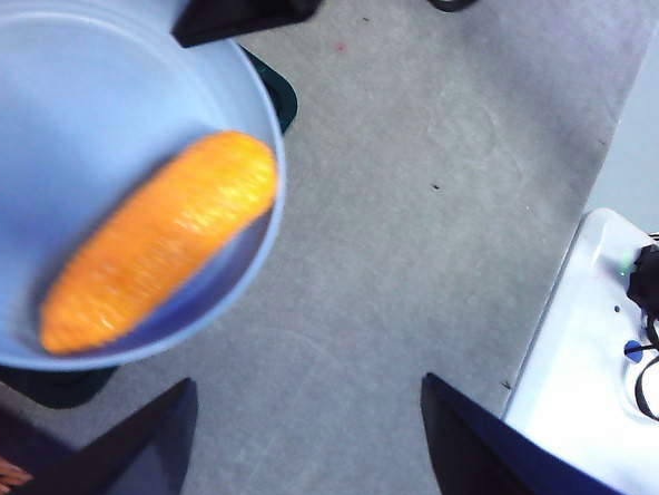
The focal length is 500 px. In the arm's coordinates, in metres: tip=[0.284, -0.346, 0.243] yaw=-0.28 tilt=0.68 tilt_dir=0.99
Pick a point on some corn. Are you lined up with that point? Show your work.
Corn: pixel (159, 239)
Where the gripper would land if it went straight down: (234, 407)
Offset right in the picture ≈ -0.048 m
Offset up in the picture ≈ 0.075 m
Picture right, in the arm's axes = (cos(yaw), sin(yaw)) = (cos(-0.28), sin(-0.28)) = (0.961, -0.276)
Picture up, in the arm's axes = (-sin(yaw), cos(yaw)) = (0.276, 0.961)
Move = offset right · picture right + offset up · picture up = -0.048 · (0.961, -0.276) + 0.075 · (0.276, 0.961) = (-0.025, 0.085) m
New position = tip + move = (0.284, -0.346) + (-0.025, 0.085) = (0.259, -0.261) m
Length of the move = √((-0.025)² + 0.085²) = 0.089 m
Lined up (within 0.02 m)? 0.089 ≥ 0.02, so no
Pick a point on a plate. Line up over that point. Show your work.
Plate: pixel (48, 124)
Where the gripper would land if it went straight down: (234, 407)
Offset right in the picture ≈ -0.101 m
Offset up in the picture ≈ 0.126 m
Picture right, in the arm's axes = (cos(yaw), sin(yaw)) = (cos(-0.28), sin(-0.28)) = (0.961, -0.276)
Picture up, in the arm's axes = (-sin(yaw), cos(yaw)) = (0.276, 0.961)
Move = offset right · picture right + offset up · picture up = -0.101 · (0.961, -0.276) + 0.126 · (0.276, 0.961) = (-0.062, 0.149) m
New position = tip + move = (0.284, -0.346) + (-0.062, 0.149) = (0.222, -0.197) m
Length of the move = √((-0.062)² + 0.149²) = 0.161 m
Already lined up (within 0.02 m)? 0.161 ≥ 0.02, so no
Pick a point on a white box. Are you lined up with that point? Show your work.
White box: pixel (587, 369)
Where the gripper would land if it went straight down: (234, 407)
Offset right in the picture ≈ 0.281 m
Offset up in the picture ≈ 0.031 m
Picture right, in the arm's axes = (cos(yaw), sin(yaw)) = (cos(-0.28), sin(-0.28)) = (0.961, -0.276)
Picture up, in the arm's axes = (-sin(yaw), cos(yaw)) = (0.276, 0.961)
Move = offset right · picture right + offset up · picture up = 0.281 · (0.961, -0.276) + 0.031 · (0.276, 0.961) = (0.279, -0.048) m
New position = tip + move = (0.284, -0.346) + (0.279, -0.048) = (0.563, -0.394) m
Length of the move = √(0.279² + (-0.048)²) = 0.283 m
Lined up (within 0.02 m)? 0.283 ≥ 0.02, so no
